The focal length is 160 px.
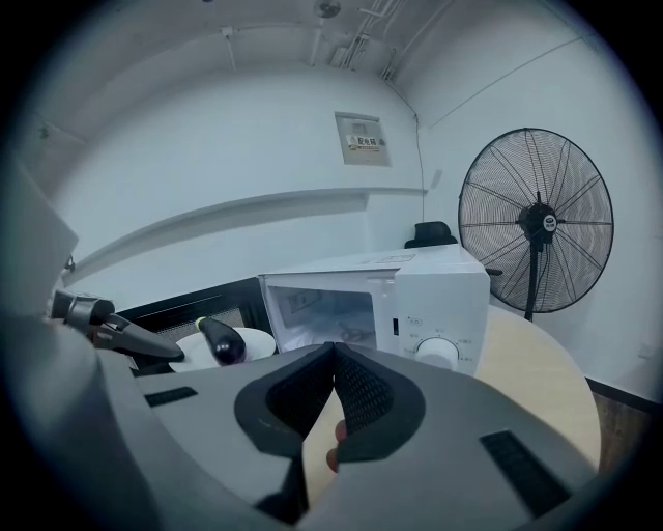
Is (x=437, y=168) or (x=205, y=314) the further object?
(x=437, y=168)

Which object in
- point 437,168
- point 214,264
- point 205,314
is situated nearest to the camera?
point 205,314

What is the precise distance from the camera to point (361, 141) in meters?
1.104

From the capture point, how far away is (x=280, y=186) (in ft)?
3.162

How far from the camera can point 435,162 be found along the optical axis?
1.132 metres

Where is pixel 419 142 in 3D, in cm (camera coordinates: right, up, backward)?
(84.7, 122.8, -120.3)

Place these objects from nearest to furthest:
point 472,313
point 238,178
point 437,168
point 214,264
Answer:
1. point 472,313
2. point 238,178
3. point 214,264
4. point 437,168

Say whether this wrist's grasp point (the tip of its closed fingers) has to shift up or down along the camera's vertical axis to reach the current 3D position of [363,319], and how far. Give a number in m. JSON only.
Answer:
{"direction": "down", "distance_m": 0.113}

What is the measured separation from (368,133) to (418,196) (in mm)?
725

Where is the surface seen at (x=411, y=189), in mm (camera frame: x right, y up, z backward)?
(700, 690, -1240)

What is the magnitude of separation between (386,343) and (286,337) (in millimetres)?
303

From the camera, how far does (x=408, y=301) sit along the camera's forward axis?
0.133 metres

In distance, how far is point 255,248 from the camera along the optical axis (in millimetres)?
1076

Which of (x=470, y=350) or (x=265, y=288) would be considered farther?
(x=265, y=288)

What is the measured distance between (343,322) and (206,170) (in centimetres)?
129.8

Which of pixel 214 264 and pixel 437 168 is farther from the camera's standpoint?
pixel 437 168

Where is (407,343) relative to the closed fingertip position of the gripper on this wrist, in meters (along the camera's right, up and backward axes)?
(0.081, -0.025, -0.032)

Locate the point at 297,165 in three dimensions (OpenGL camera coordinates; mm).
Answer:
(-254, 710, -979)

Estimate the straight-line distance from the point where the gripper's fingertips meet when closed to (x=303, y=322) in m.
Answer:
0.393

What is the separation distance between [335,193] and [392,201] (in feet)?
1.619

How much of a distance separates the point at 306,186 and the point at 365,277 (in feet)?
3.344

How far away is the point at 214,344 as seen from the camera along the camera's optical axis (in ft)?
0.455

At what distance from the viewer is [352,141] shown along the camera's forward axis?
1087 mm

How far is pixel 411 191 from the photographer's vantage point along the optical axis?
1.261m

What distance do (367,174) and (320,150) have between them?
40.0cm

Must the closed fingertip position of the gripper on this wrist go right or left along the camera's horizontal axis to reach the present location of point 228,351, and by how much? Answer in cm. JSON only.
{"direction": "left", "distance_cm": 10.7}

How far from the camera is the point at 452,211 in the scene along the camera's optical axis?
1119 mm
